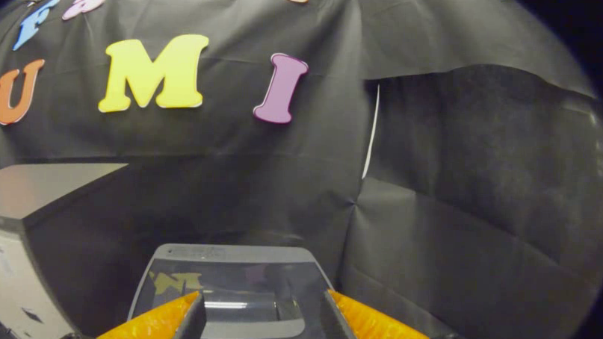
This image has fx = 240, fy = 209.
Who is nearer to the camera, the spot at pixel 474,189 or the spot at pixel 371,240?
the spot at pixel 474,189
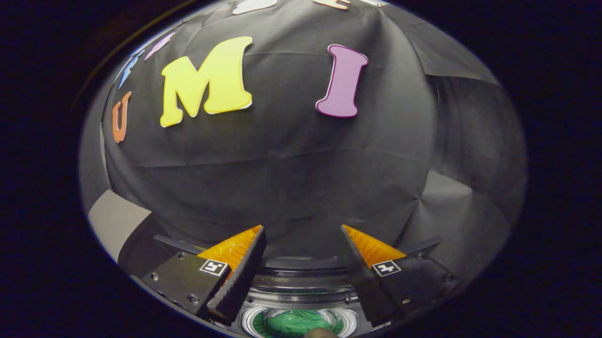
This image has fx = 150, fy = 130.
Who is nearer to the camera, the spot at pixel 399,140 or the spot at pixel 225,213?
the spot at pixel 399,140
